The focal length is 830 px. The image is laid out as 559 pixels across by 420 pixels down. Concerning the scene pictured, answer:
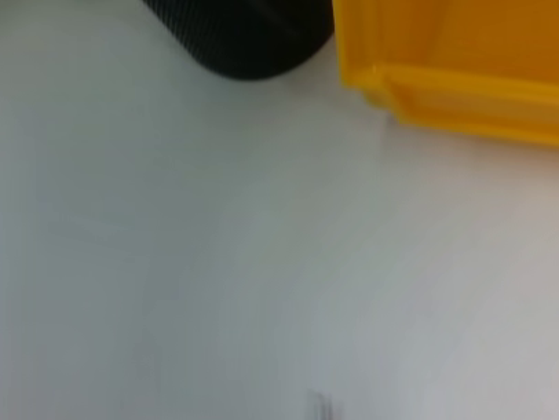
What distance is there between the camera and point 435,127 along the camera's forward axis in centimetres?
30.5

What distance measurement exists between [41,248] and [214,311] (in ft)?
0.297

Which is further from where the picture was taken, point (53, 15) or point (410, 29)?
point (53, 15)

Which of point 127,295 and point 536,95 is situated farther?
point 127,295

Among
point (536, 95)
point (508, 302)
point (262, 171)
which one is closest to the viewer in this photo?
point (536, 95)

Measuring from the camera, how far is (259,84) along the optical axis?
36.5 cm

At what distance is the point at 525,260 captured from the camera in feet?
1.022

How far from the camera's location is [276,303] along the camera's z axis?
1.097 ft

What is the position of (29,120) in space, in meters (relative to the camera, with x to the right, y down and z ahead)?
(-0.121, -0.043, 0.397)

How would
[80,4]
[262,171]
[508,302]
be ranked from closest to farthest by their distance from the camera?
[508,302] < [262,171] < [80,4]

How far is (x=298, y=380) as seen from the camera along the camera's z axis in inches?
12.72

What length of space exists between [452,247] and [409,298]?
25mm

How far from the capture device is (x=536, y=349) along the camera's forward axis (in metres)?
0.302

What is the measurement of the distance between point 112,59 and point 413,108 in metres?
0.162

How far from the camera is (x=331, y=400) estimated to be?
318mm

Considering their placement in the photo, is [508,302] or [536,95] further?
[508,302]

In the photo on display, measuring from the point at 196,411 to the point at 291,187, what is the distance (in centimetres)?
9.8

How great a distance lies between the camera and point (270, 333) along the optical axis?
332mm

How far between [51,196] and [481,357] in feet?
0.660

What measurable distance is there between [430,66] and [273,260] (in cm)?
10.1

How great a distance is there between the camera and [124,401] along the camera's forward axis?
13.46 inches

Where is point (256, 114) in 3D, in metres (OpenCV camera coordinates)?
(-0.010, -0.041, 0.361)

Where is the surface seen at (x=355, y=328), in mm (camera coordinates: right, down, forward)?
(29, 45, 322)
